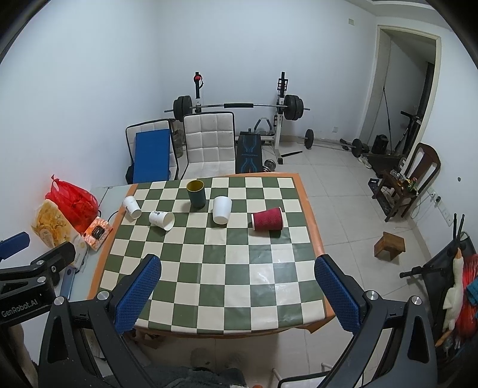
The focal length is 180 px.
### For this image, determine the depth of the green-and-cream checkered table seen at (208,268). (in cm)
57.5 centimeters

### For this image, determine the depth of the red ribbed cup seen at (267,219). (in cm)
63.6 centimeters

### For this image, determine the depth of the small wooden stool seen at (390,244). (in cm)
116.1 centimeters

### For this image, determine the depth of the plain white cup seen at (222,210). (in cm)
66.9 centimeters

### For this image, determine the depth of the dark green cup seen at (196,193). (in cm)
68.9 centimeters

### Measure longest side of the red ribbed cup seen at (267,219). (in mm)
106 millimeters

